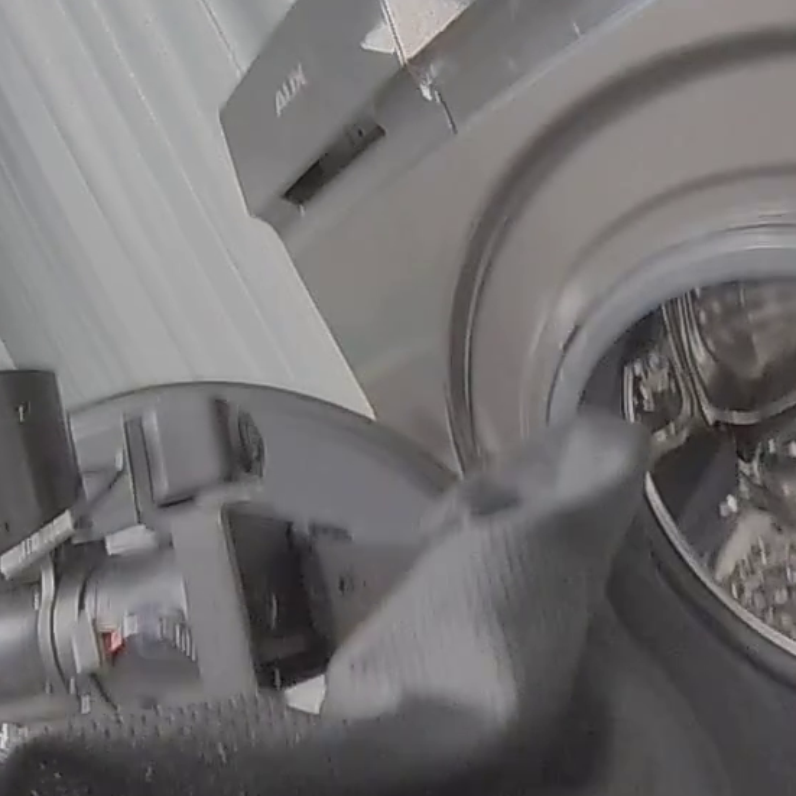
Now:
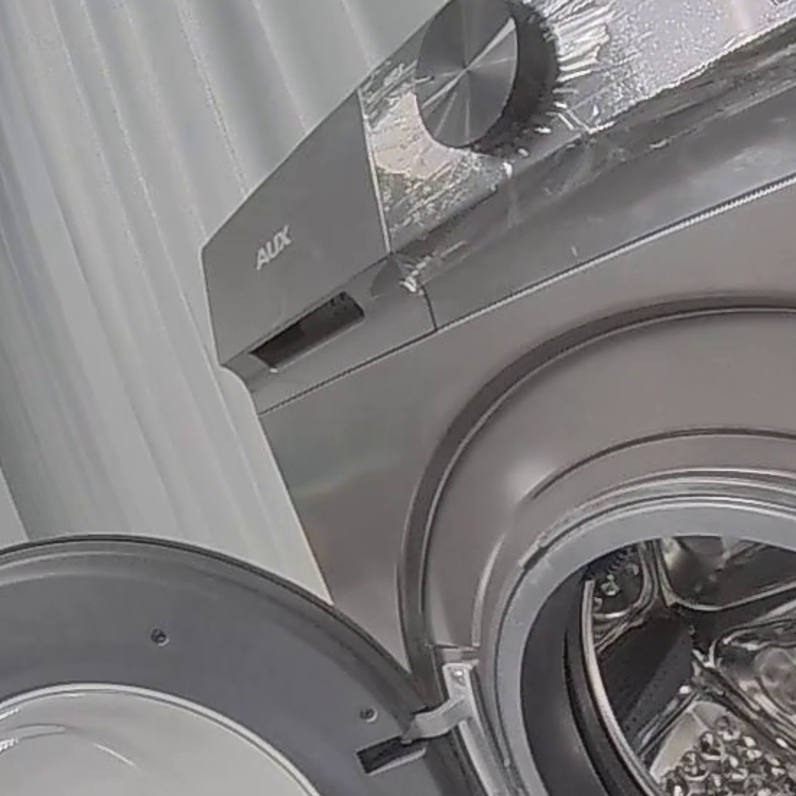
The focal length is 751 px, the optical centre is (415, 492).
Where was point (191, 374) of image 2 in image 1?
[214, 276]
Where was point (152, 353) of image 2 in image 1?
[173, 262]
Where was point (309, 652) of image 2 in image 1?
[369, 466]
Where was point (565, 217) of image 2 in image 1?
out of view
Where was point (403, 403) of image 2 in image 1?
[432, 212]
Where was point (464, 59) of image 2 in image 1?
out of view
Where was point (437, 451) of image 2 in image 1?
[469, 252]
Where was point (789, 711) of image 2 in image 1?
out of view
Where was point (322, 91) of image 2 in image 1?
out of view
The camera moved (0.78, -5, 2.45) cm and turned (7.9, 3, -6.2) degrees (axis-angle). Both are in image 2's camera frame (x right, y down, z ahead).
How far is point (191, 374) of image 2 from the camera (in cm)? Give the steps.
Match in image 1: (214, 276)
Lens distortion: too large to triangulate
Depth by eye ≈ 171.1 cm
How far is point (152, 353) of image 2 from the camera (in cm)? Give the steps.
Match in image 1: (173, 262)
Lens distortion: too large to triangulate
Depth by eye ≈ 183.2 cm
